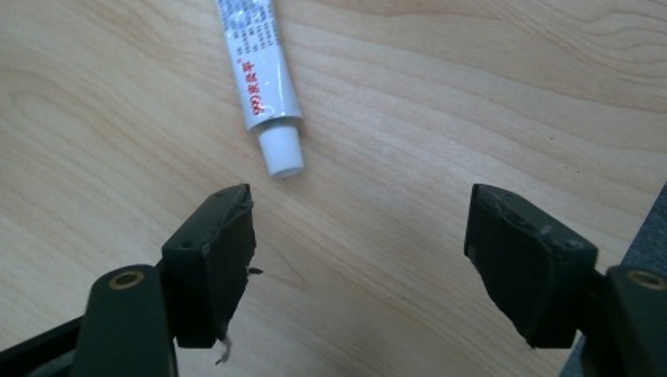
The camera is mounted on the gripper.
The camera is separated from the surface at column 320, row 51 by 14 centimeters.
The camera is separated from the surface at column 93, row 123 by 15 centimeters.
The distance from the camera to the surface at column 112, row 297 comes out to 6 centimeters.
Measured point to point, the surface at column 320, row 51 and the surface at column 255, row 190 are 6 centimeters apart.
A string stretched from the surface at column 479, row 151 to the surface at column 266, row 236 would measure 9 centimeters.
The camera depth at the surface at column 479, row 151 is 13 centimeters.
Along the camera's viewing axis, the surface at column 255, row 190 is 14 centimeters out.
